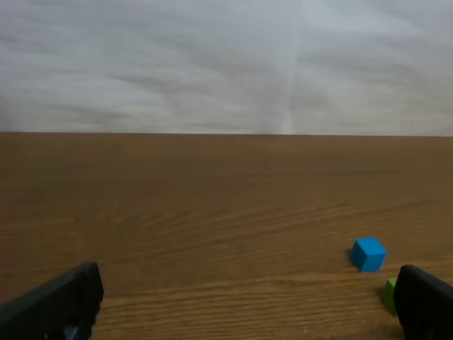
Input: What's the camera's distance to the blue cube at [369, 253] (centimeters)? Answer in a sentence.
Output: In this image, the depth of the blue cube at [369, 253] is roughly 34.0 cm.
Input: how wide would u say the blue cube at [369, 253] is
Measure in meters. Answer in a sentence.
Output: The width across the blue cube at [369, 253] works out to 0.036 m.
